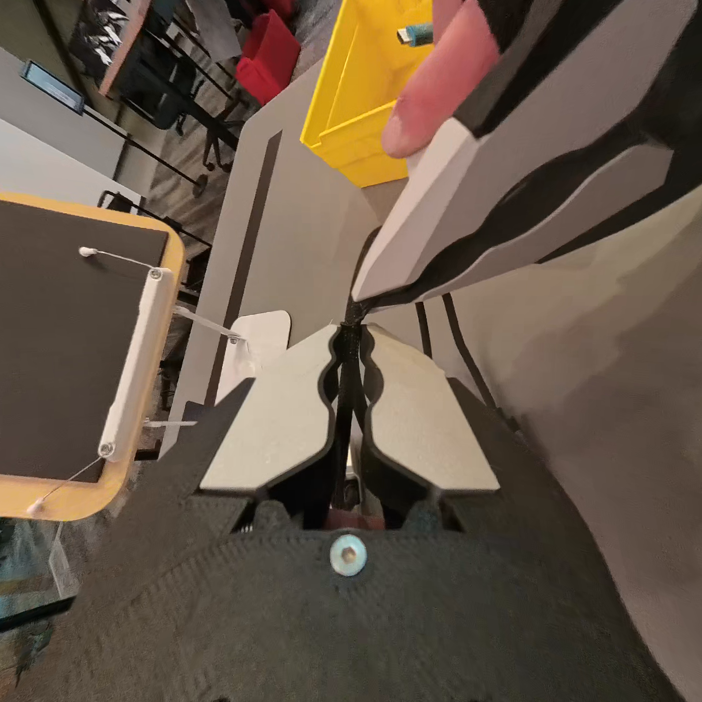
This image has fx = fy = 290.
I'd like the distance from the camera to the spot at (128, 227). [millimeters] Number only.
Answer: 351
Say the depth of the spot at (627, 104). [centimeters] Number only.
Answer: 6.9
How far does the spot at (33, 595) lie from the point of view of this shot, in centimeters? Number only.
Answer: 305.6
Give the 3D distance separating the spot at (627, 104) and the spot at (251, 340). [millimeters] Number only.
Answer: 485
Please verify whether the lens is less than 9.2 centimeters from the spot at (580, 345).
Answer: Nope.
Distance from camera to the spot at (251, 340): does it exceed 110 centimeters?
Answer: Nope.
